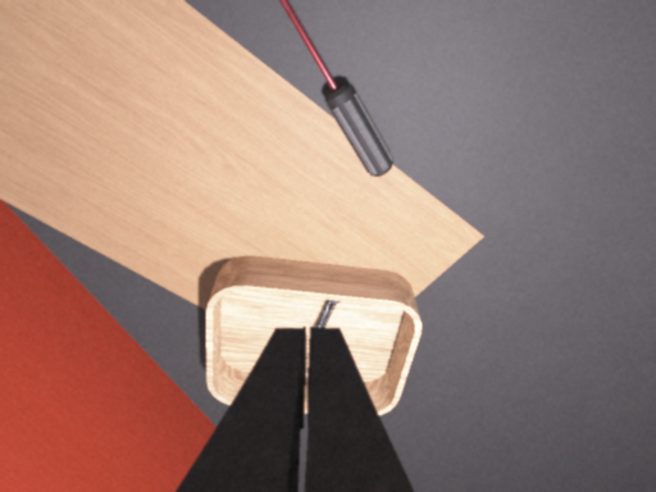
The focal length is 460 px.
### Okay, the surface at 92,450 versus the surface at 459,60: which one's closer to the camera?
the surface at 459,60

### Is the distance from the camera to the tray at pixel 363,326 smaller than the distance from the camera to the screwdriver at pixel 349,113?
nope

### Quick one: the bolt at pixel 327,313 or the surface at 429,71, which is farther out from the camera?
the bolt at pixel 327,313

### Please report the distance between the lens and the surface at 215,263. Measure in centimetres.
about 45.8 centimeters

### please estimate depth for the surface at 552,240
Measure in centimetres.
about 44.5 centimeters

